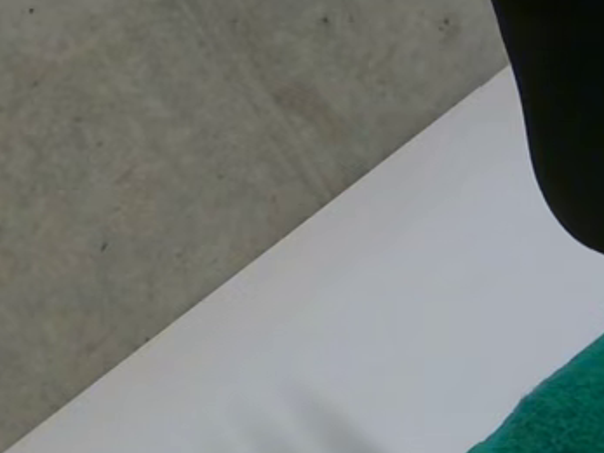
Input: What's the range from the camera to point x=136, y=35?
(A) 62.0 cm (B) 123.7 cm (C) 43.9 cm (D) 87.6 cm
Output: A
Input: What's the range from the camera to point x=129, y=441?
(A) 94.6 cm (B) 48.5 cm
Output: B
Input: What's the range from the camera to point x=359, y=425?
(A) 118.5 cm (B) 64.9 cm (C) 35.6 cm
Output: C
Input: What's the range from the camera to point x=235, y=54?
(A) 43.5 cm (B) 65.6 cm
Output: B
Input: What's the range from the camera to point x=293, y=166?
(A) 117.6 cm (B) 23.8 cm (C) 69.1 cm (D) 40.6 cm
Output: C
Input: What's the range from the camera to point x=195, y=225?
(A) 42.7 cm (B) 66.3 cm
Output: B
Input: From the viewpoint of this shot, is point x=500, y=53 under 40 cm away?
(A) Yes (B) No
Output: B
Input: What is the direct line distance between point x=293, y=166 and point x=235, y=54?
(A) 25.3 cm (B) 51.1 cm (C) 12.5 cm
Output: C
